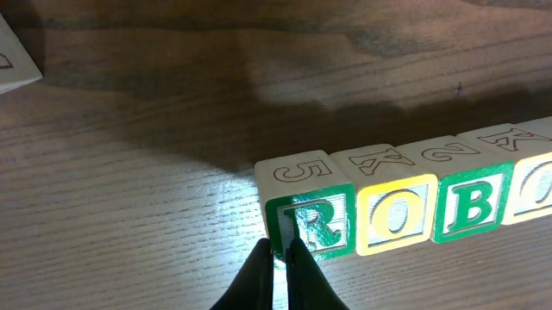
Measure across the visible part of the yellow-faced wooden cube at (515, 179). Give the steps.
Real span ≈ 4.1 cm
Edges: (502, 124), (525, 219)
Apparent span = √((525 - 502)² + (219 - 124)²) = 98 px
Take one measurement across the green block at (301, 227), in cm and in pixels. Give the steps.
Real span ≈ 3.0 cm
Edges: (269, 235), (355, 216)
Apparent span = √((355 - 269)² + (235 - 216)²) = 88 px
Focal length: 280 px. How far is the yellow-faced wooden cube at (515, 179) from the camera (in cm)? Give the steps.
Distance from the camera = focal length × real span / apparent span = 280 × 4.1 / 98 = 11.7 cm
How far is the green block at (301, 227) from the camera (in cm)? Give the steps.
Distance from the camera = focal length × real span / apparent span = 280 × 3.0 / 88 = 9.5 cm
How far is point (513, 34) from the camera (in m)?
0.112
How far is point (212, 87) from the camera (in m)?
0.099
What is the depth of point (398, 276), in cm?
15.4
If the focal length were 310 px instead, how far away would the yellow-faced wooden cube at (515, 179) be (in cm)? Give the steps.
Distance from the camera = focal length × real span / apparent span = 310 × 4.1 / 98 = 13.0 cm
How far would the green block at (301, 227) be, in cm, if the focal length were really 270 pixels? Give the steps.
Distance from the camera = focal length × real span / apparent span = 270 × 3.0 / 88 = 9.2 cm
